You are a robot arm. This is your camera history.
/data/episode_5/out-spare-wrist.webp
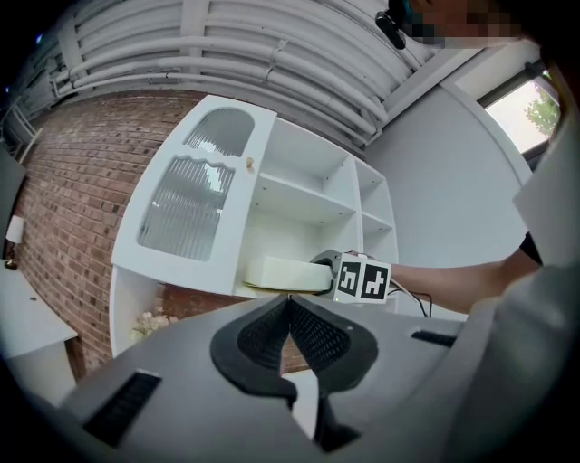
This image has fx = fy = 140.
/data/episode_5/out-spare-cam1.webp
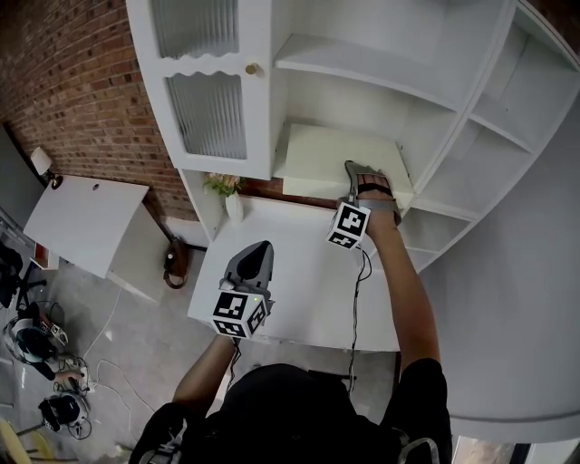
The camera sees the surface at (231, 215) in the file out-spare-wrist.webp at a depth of 29.7 centimeters.
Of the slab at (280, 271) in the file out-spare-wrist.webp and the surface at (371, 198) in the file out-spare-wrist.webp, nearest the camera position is the slab at (280, 271) in the file out-spare-wrist.webp.
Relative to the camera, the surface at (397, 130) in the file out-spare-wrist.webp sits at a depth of 99.3 centimeters.
